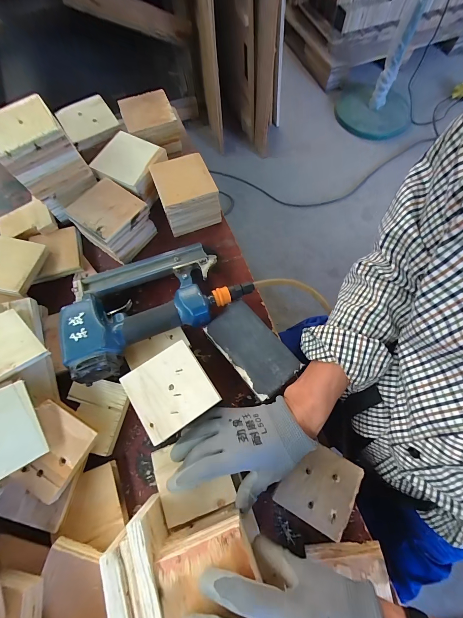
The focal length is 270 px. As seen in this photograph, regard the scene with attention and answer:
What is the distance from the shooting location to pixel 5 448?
294mm

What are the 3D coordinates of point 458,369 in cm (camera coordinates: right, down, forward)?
(20.9, 5.6, 24.7)

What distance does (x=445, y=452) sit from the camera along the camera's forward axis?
25.1cm

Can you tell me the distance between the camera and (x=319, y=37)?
144.9 centimetres

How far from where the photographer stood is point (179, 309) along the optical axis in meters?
0.377

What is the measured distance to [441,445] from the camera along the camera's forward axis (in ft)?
0.832

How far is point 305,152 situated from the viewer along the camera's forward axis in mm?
1465

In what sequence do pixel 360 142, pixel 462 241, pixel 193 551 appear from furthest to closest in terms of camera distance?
pixel 360 142 > pixel 193 551 > pixel 462 241

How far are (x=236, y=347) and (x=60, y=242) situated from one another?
342 mm

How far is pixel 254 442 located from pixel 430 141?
6.151ft

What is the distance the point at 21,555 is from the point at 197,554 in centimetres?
23.5

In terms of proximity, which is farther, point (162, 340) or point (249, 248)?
point (249, 248)

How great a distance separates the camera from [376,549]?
0.325m

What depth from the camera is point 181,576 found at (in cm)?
25.8

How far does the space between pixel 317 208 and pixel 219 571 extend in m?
1.324

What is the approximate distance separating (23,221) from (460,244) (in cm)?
59.2

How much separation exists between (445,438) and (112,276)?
0.451 meters

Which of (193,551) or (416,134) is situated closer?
(193,551)

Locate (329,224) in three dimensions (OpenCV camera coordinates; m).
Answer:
(0.462, -0.403, 1.273)

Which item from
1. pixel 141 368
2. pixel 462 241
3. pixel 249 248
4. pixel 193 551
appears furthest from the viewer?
pixel 249 248

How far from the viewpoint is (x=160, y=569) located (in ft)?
0.857

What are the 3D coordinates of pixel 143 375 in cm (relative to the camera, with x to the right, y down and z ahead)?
(-10.9, 8.2, 33.4)
